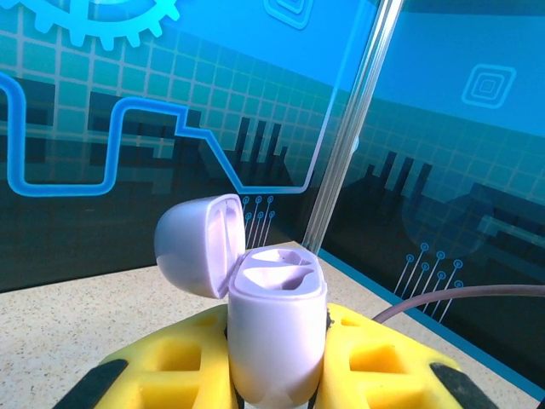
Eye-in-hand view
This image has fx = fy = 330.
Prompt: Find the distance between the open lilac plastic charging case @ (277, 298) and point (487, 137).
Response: 72.3 cm

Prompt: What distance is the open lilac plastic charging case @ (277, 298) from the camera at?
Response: 6.0 cm

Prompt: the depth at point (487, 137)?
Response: 63.4 cm

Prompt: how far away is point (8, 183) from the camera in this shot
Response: 41.7 cm

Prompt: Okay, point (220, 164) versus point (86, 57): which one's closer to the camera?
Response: point (86, 57)

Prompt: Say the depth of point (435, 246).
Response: 71.2 cm

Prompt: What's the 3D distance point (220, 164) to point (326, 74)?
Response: 31.8 cm

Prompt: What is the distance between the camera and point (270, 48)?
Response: 60.3 cm

